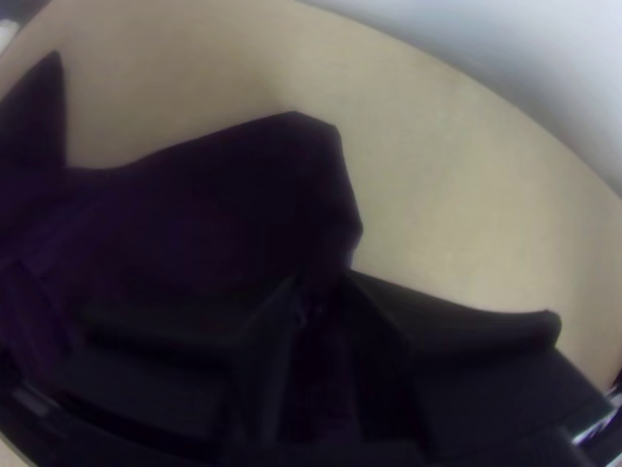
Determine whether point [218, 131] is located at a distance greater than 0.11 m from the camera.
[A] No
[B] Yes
B
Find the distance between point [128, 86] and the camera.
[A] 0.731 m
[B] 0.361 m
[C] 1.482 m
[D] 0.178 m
D
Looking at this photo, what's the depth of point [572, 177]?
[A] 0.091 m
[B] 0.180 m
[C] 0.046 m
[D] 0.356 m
B
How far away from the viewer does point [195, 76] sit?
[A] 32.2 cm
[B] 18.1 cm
B
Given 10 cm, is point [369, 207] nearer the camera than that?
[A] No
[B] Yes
A
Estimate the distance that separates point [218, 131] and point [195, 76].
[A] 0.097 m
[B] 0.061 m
B
